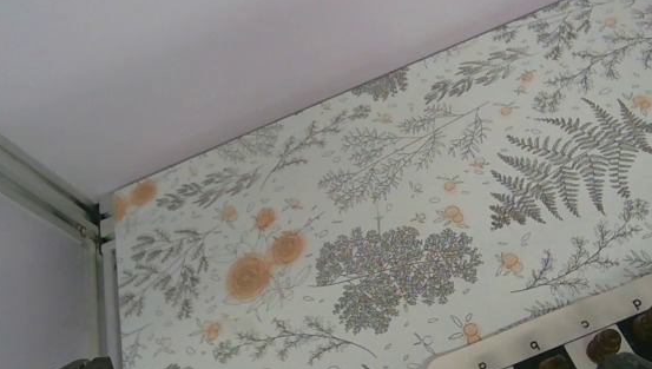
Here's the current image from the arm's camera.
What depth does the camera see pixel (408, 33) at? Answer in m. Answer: 0.490m
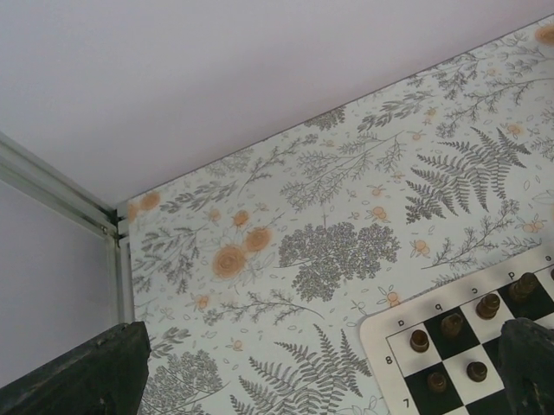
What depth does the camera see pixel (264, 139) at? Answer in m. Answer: 0.514m
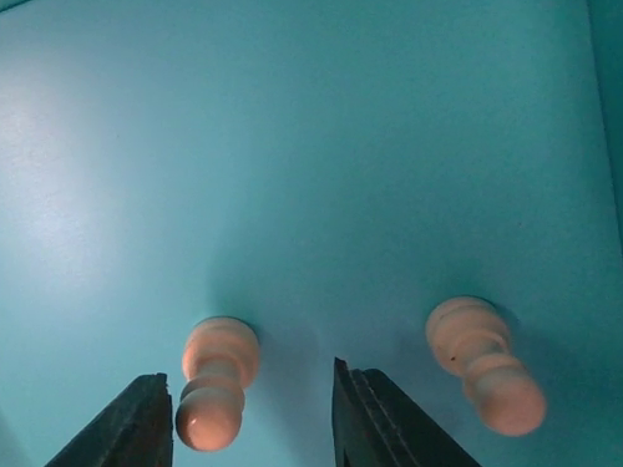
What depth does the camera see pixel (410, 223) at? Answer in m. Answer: 0.108m
